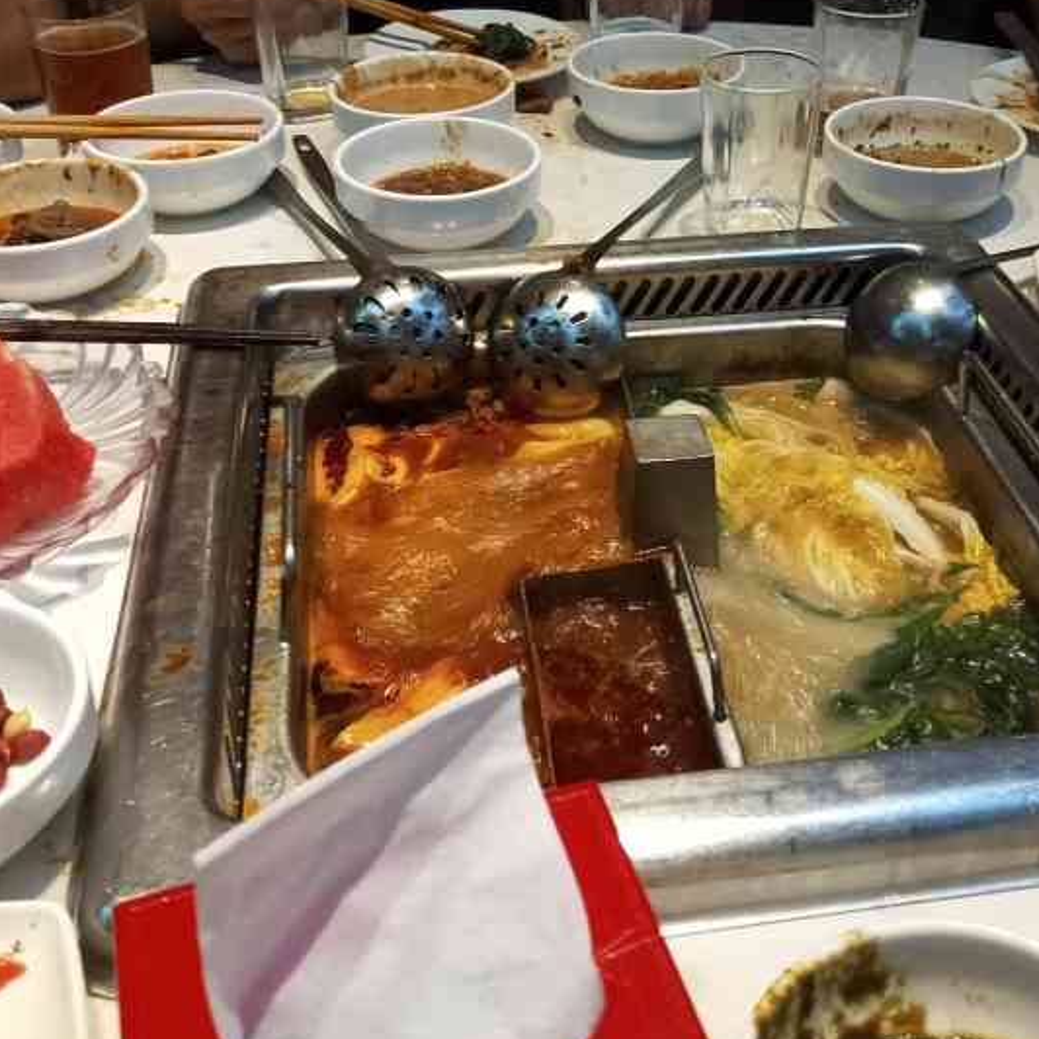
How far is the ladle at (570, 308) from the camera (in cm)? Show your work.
Edge pixels: (691, 157), (583, 412)
Physical span ≈ 17.0 cm
Span in the image = √((691 - 583)² + (412 - 157)²) = 277 px
Focal length ≈ 1310 px
Distance from the camera = focal length × physical span / span in the image = 1310 × 17.0 / 277 = 80.4 cm
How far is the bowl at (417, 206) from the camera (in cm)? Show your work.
Edge pixels: (334, 179), (541, 179)
Physical span ≈ 12.3 cm
Span in the image = 541 - 334 = 207 px
Distance from the camera = focal length × physical span / span in the image = 1310 × 12.3 / 207 = 77.8 cm
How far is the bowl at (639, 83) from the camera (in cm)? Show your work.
Edge pixels: (574, 51), (730, 50)
Physical span ≈ 10.9 cm
Span in the image = √((730 - 574)² + (51 - 50)²) = 156 px
Distance from the camera = focal length × physical span / span in the image = 1310 × 10.9 / 156 = 91.5 cm
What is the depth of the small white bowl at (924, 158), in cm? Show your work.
Edge pixels: (822, 153), (1025, 153)
Physical span ≈ 12.8 cm
Span in the image = 1025 - 822 = 203 px
Distance from the camera = focal length × physical span / span in the image = 1310 × 12.8 / 203 = 82.6 cm
